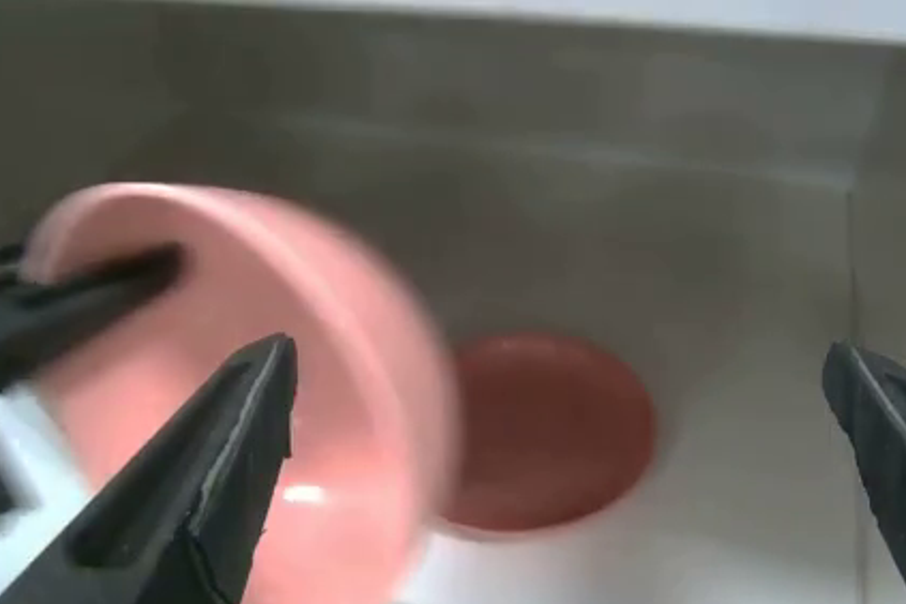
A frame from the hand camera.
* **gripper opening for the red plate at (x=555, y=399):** 117 mm
